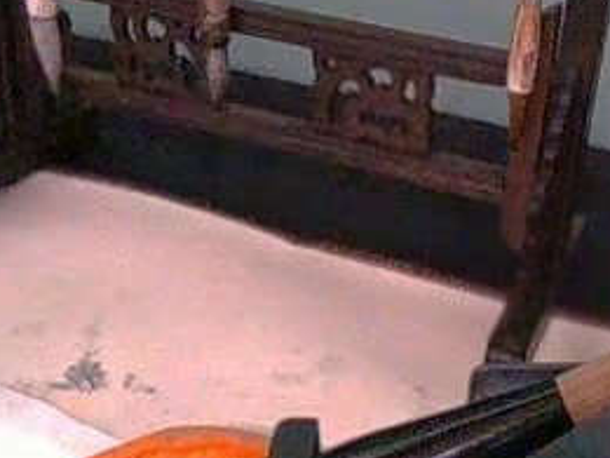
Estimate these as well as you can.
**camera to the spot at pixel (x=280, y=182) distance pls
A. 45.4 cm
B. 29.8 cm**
A.

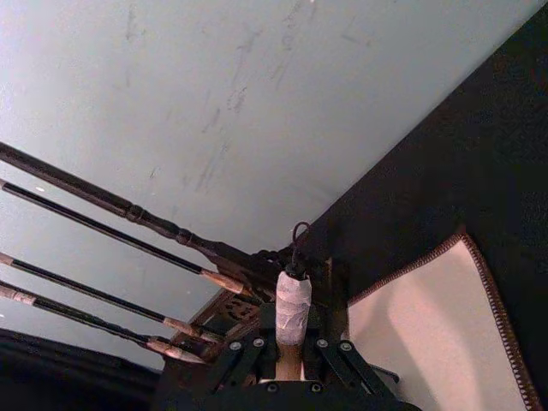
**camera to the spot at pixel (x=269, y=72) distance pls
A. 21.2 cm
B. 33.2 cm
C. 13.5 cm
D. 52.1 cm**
B.

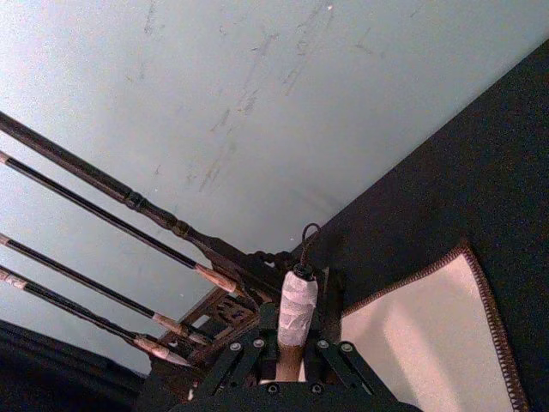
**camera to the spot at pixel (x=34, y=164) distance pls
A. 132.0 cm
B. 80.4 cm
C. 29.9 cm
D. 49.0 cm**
D.

